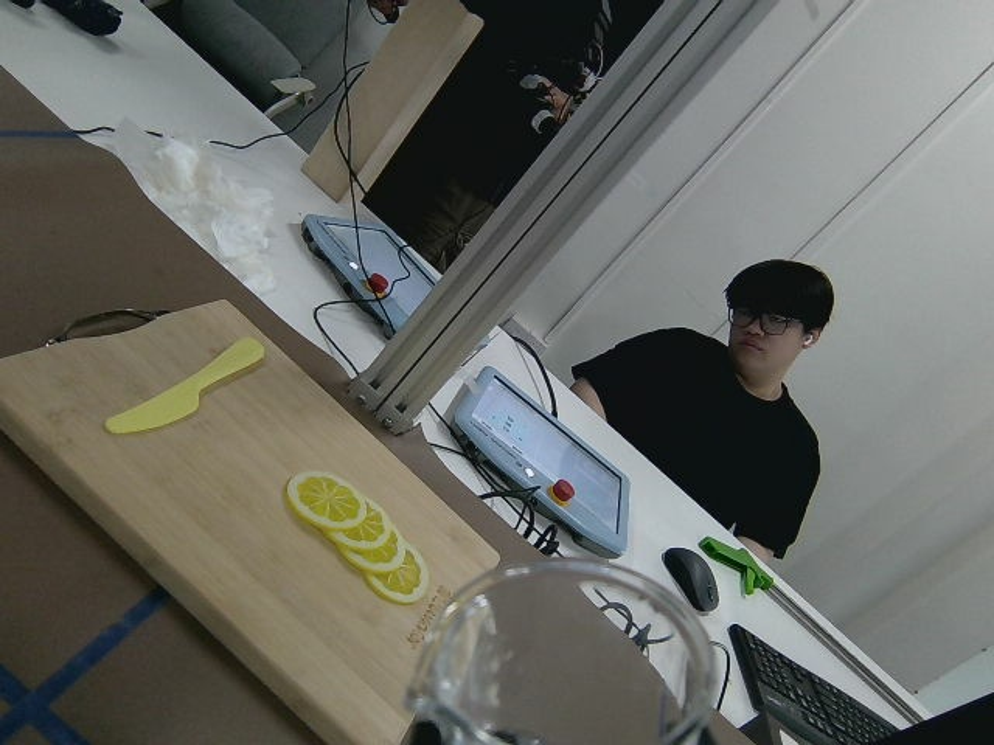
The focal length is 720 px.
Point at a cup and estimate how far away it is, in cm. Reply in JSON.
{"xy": [553, 651], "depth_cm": 12.5}
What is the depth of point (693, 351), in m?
1.582
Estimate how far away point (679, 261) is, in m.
2.439
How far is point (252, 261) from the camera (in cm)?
90.1
